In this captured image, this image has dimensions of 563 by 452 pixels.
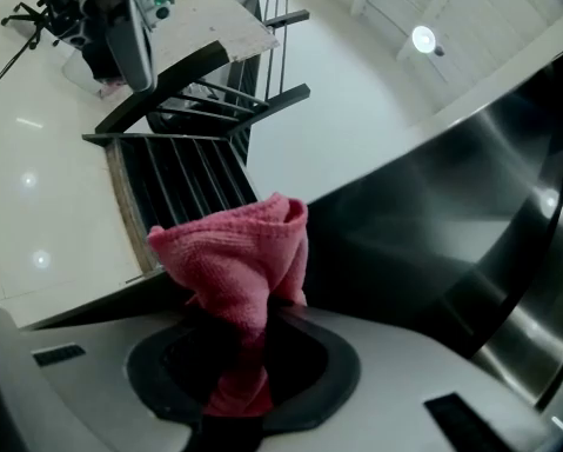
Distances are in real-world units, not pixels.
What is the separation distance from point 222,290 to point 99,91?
7.271 ft

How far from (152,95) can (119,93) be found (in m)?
0.623

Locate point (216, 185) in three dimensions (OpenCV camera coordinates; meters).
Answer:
(-0.643, -0.407, 1.657)

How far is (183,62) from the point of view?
819mm

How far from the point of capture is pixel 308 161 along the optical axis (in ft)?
9.393

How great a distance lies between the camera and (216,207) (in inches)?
62.50

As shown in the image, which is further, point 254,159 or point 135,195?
point 254,159

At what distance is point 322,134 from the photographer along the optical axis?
9.236 ft

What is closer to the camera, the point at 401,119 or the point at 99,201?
the point at 99,201

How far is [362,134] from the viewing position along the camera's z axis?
2.842 meters

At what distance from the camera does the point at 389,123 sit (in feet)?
9.320

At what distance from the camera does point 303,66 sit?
8.532 feet

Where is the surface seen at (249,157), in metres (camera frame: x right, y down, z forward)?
(-0.517, -1.171, 2.824)

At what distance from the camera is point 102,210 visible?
808mm

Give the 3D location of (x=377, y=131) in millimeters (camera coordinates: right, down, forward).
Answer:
(1810, -1649, 2847)

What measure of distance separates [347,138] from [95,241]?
350.8 centimetres

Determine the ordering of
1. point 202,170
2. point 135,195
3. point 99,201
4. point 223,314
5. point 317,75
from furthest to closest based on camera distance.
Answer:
point 317,75, point 202,170, point 135,195, point 99,201, point 223,314

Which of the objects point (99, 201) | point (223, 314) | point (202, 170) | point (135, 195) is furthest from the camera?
point (202, 170)

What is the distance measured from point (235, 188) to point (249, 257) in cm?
182.8

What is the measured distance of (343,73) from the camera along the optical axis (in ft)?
8.763

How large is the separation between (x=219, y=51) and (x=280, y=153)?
6.729 feet

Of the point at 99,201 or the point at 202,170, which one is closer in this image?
the point at 99,201

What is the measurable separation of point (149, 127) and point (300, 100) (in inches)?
78.07
